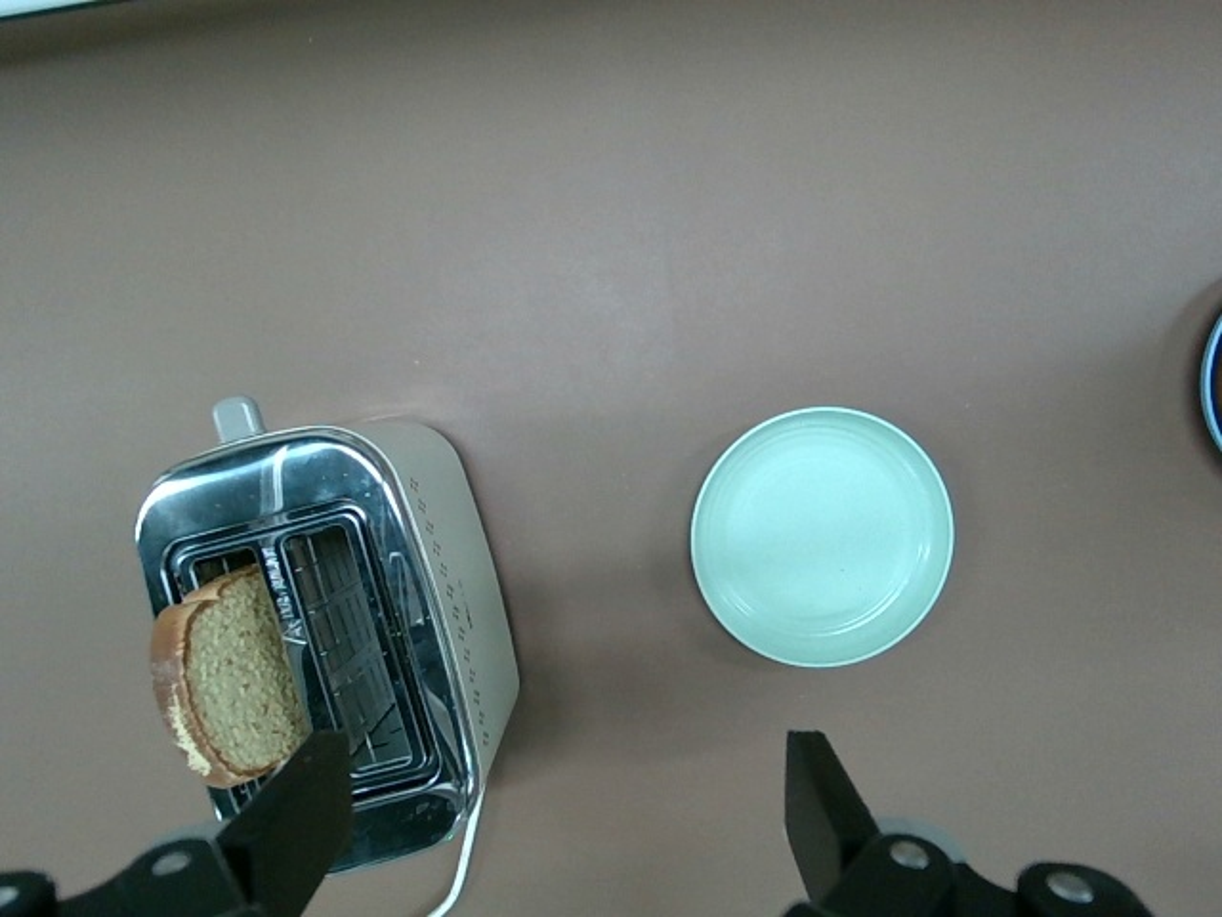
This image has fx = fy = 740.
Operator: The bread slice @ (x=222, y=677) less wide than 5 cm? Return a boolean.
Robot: false
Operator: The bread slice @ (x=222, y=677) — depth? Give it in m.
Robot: 0.377 m
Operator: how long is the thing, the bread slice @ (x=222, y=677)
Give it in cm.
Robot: 10.1 cm
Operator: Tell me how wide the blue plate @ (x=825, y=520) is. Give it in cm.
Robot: 19.8 cm
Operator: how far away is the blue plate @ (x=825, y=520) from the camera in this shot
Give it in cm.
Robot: 57.2 cm
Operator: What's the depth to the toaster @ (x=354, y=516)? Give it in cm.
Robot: 39.6 cm
